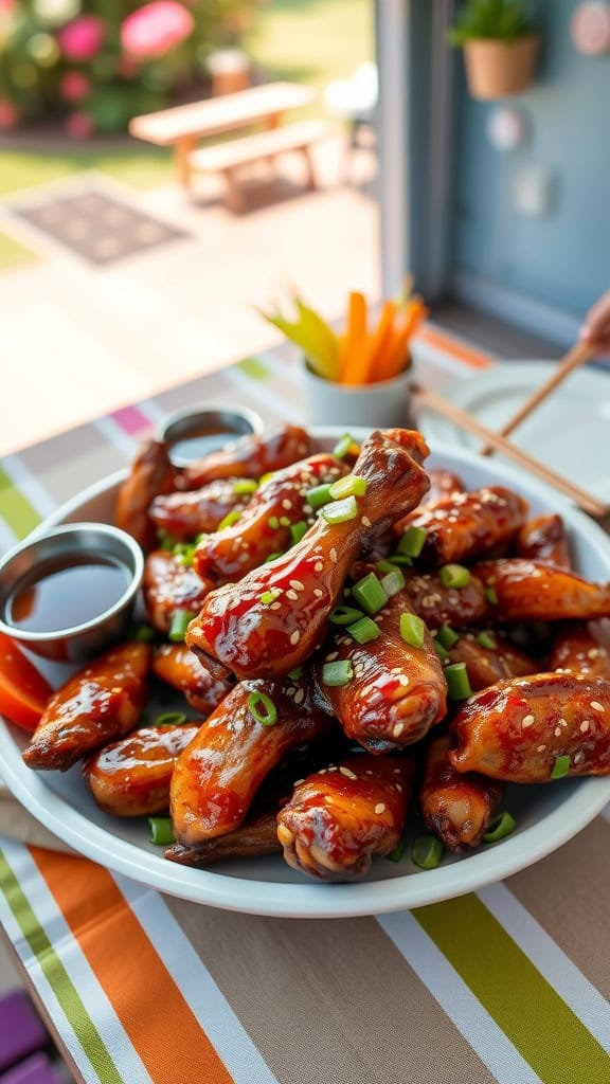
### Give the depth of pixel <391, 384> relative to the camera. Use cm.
~78.6 cm

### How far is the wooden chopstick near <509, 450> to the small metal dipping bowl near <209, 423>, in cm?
~18.2 cm

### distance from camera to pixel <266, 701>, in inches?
~22.1 in

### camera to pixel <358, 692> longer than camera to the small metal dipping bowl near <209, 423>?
no

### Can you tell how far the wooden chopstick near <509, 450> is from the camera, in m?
~0.747 m

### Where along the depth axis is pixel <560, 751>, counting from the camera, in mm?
~551 mm

